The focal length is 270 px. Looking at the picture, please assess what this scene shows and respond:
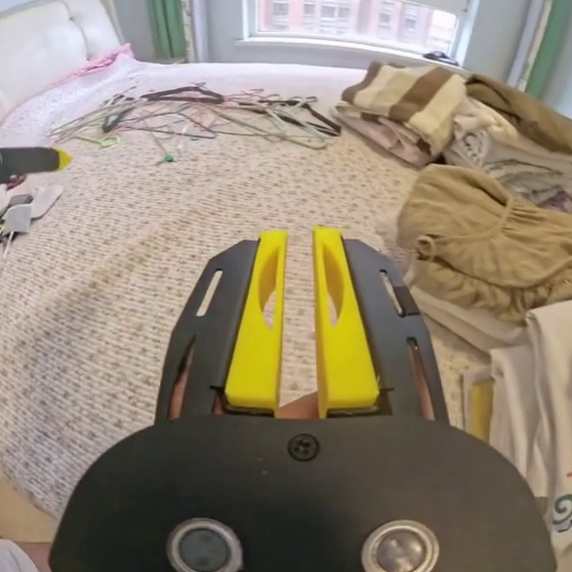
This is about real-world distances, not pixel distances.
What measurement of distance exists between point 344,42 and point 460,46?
107.0cm

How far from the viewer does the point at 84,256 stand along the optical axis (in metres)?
0.500

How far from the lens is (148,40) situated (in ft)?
4.804

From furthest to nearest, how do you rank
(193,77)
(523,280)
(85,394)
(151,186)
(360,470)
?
1. (193,77)
2. (151,186)
3. (85,394)
4. (523,280)
5. (360,470)

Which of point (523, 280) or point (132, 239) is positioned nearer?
point (523, 280)

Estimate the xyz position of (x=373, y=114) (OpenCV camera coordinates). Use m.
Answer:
(0.247, -0.477, 0.644)

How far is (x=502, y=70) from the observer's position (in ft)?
4.577

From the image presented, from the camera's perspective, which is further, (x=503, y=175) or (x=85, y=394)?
(x=503, y=175)

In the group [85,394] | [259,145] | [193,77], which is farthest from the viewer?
[193,77]

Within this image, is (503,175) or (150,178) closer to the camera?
(503,175)

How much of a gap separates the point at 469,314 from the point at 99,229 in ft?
2.432

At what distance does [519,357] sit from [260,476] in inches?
14.10

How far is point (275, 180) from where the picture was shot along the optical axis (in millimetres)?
626

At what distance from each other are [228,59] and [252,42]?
247 millimetres

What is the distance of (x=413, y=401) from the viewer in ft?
0.201

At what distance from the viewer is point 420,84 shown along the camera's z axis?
1.810ft

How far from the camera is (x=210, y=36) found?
1551 millimetres

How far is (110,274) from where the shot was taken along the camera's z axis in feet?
1.535

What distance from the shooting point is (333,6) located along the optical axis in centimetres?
143.7

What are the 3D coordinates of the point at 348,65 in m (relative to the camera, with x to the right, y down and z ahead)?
(0.485, -1.713, 1.654)

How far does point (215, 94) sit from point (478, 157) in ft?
3.137

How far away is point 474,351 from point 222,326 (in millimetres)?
456

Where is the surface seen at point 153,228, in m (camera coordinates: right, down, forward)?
(-0.282, -0.112, 0.535)
